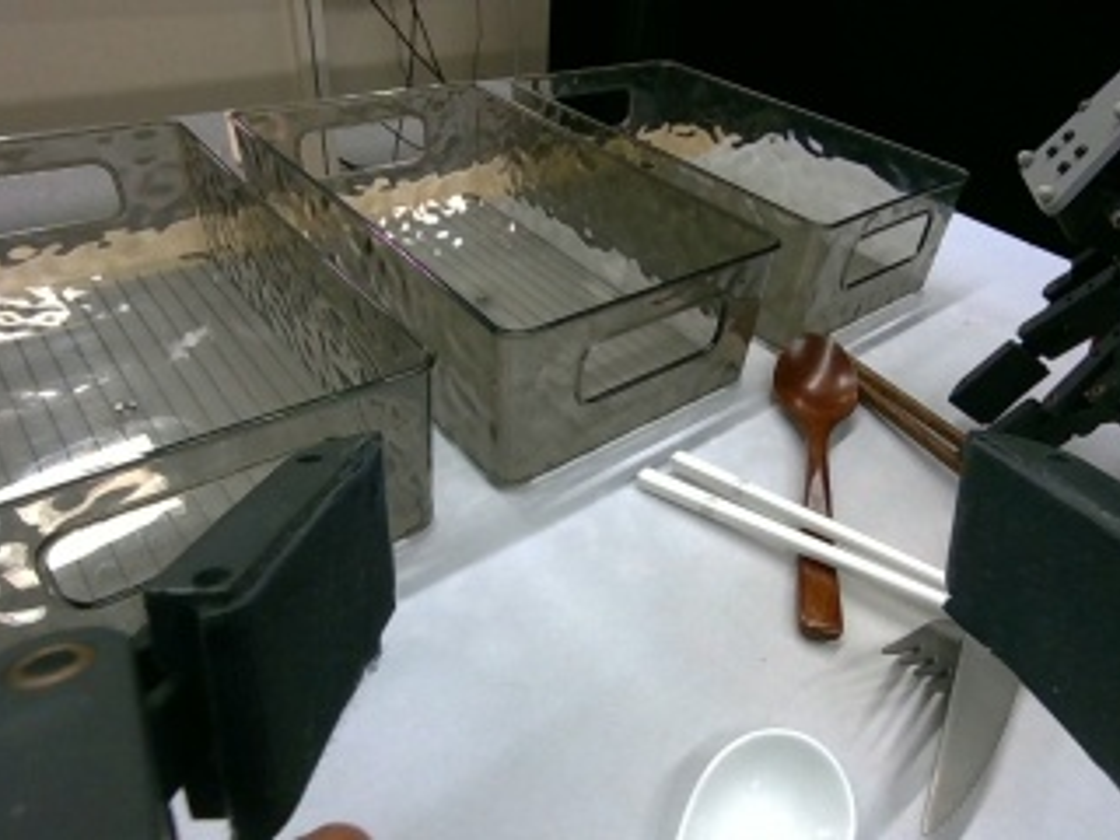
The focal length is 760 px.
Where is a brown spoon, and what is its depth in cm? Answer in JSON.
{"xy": [817, 379], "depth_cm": 36.3}
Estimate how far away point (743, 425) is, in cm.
36.1
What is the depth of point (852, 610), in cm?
28.1
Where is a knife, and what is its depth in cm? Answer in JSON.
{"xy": [985, 684], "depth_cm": 24.8}
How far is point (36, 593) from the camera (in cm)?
19.7
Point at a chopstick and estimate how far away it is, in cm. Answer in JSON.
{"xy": [701, 488], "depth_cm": 32.6}
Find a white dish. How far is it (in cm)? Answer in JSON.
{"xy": [768, 796], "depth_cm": 21.0}
